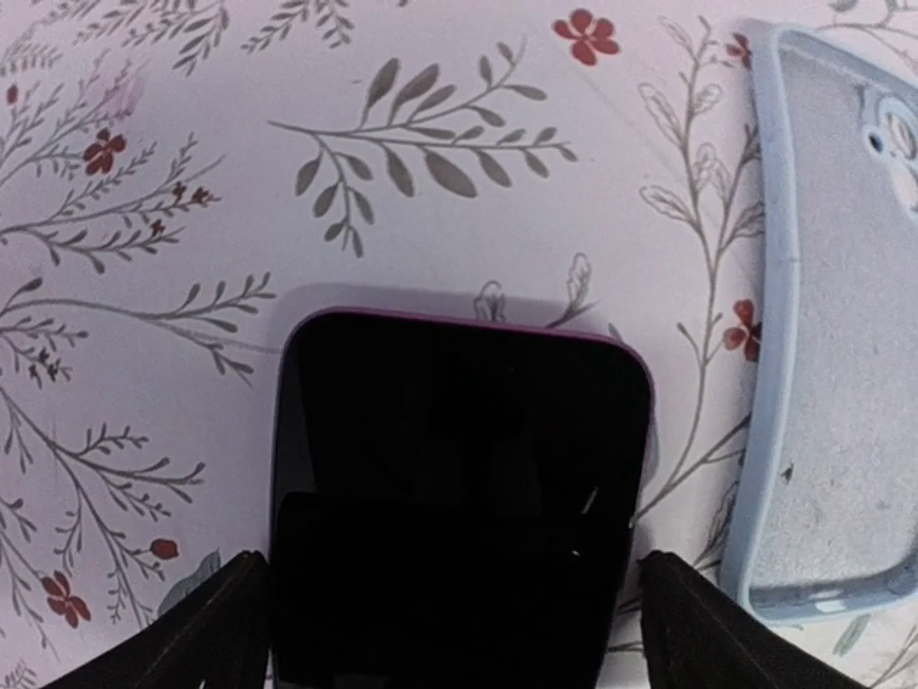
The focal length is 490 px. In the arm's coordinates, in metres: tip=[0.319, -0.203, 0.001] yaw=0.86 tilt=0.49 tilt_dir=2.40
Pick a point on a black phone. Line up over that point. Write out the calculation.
Black phone: pixel (456, 460)
Where the gripper would land: (456, 584)
Error right in the image ≈ 0.000 m
Error up in the image ≈ 0.028 m
Image right, in the arm's axes = (cos(yaw), sin(yaw)) = (cos(0.86), sin(0.86)) = (0.652, 0.758)
Image up, in the arm's axes = (-sin(yaw), cos(yaw)) = (-0.758, 0.652)
Move = error right × image right + error up × image up = 0.000 × (0.652, 0.758) + 0.028 × (-0.758, 0.652) = (-0.021, 0.018) m
New position = tip + move = (0.319, -0.203) + (-0.021, 0.018) = (0.298, -0.185) m
Distance to move = √((-0.021)² + 0.018²) = 0.028 m
Lined up before moving (within 0.02 m)? 0.028 ≥ 0.02, so no
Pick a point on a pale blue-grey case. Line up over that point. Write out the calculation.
Pale blue-grey case: pixel (821, 541)
Where the gripper would land: (456, 584)
Error right in the image ≈ 0.091 m
Error up in the image ≈ 0.000 m
Image right, in the arm's axes = (cos(yaw), sin(yaw)) = (cos(0.86), sin(0.86)) = (0.652, 0.758)
Image up, in the arm's axes = (-sin(yaw), cos(yaw)) = (-0.758, 0.652)
Move = error right × image right + error up × image up = 0.091 × (0.652, 0.758) + 0.000 × (-0.758, 0.652) = (0.059, 0.069) m
New position = tip + move = (0.319, -0.203) + (0.059, 0.069) = (0.378, -0.134) m
Distance to move = √(0.059² + 0.069²) = 0.091 m
Lined up before moving (within 0.02 m)? 0.091 ≥ 0.02, so no
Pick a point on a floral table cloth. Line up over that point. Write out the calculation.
Floral table cloth: pixel (218, 164)
Where the gripper would land: (456, 584)
Error right in the image ≈ -0.055 m
Error up in the image ≈ 0.093 m
Image right, in the arm's axes = (cos(yaw), sin(yaw)) = (cos(0.86), sin(0.86)) = (0.652, 0.758)
Image up, in the arm's axes = (-sin(yaw), cos(yaw)) = (-0.758, 0.652)
Move = error right × image right + error up × image up = -0.055 × (0.652, 0.758) + 0.093 × (-0.758, 0.652) = (-0.106, 0.019) m
New position = tip + move = (0.319, -0.203) + (-0.106, 0.019) = (0.213, -0.184) m
Distance to move = √((-0.106)² + 0.019²) = 0.108 m
Lined up before moving (within 0.02 m)? 0.108 ≥ 0.02, so no
